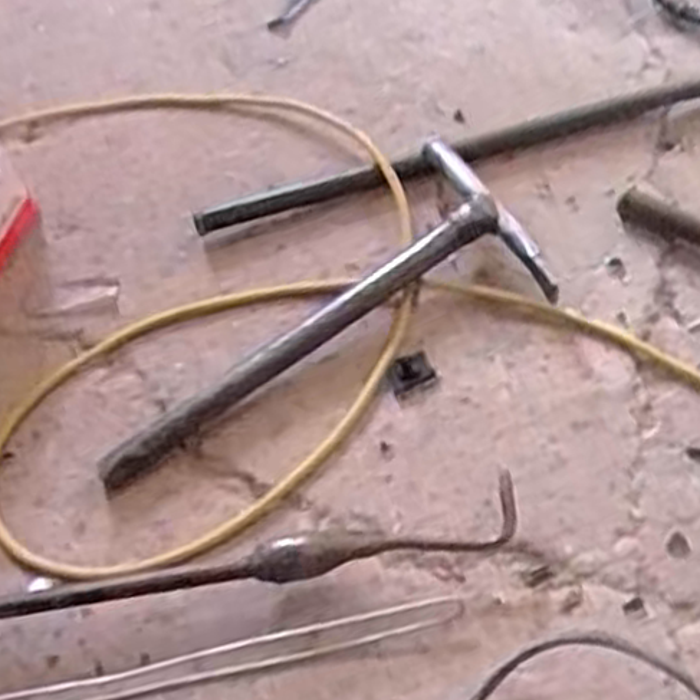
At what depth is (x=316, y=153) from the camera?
80.5cm

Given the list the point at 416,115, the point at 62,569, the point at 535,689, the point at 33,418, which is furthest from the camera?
the point at 416,115

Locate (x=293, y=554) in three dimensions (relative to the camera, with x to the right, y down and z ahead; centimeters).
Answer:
(-3.1, 11.4, 60.1)

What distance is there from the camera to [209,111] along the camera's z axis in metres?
0.840

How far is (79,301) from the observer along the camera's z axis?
2.496 ft

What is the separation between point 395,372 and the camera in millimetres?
693

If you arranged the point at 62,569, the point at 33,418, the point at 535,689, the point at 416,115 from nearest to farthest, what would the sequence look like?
the point at 535,689 → the point at 62,569 → the point at 33,418 → the point at 416,115

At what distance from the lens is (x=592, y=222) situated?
2.461 ft

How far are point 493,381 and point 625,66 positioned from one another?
317 mm

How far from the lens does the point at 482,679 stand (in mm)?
583

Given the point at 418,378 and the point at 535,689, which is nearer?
the point at 535,689

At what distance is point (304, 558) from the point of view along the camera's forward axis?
0.603 meters

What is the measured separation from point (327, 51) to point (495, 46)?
0.140 metres

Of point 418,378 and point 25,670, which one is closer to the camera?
point 25,670

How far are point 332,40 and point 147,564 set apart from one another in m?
0.461

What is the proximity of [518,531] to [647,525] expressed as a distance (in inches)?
3.06

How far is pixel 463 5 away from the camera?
88.0 centimetres

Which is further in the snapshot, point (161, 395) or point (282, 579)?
point (161, 395)

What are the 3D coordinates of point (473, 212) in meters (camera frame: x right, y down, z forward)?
(0.084, -0.094, 0.711)

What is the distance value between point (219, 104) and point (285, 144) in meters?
0.069

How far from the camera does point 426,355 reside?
692mm

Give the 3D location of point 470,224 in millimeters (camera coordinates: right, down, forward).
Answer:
(82, -85, 712)

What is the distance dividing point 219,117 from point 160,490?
31.9 centimetres
